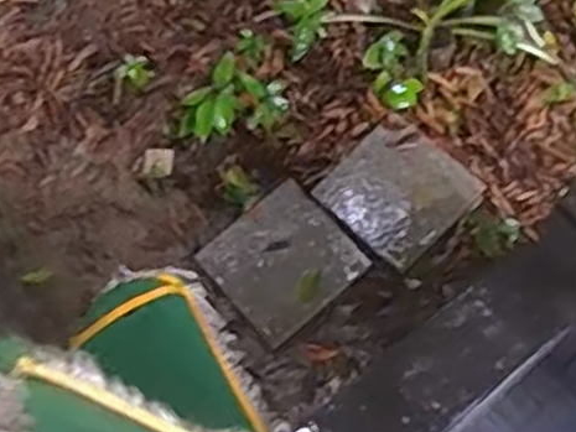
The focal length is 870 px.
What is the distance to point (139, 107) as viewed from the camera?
1.438 m

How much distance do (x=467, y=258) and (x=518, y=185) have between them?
147 mm

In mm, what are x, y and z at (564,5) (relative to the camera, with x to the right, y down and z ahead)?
(455, -347, 1392)

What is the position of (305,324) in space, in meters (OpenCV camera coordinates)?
(0.027, 0.160, 1.295)

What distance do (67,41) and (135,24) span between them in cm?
11.6

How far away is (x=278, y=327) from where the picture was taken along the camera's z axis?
1296 mm

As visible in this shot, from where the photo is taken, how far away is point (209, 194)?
1383 millimetres

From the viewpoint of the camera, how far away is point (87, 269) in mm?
1376

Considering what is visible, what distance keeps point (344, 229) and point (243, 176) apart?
0.184 m

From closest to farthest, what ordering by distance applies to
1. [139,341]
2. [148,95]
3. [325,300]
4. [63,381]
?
1. [63,381]
2. [139,341]
3. [325,300]
4. [148,95]

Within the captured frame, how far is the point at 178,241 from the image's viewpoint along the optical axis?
136.9cm

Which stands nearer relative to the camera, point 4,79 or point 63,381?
point 63,381

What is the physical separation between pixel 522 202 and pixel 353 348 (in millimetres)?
342

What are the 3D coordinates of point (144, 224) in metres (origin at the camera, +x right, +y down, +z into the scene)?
(-0.223, 0.013, 1.386)

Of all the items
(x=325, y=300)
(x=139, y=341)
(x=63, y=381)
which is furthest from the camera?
(x=325, y=300)

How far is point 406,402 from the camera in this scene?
944mm

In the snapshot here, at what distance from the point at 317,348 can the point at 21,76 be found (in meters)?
0.668

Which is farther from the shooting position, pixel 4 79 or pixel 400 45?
pixel 4 79

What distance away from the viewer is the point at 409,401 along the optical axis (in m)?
0.942

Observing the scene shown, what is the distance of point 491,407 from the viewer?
3.860 feet

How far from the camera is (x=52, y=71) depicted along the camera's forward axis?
4.829 ft

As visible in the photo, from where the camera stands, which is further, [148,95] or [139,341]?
[148,95]

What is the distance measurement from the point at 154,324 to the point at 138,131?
20.16 inches
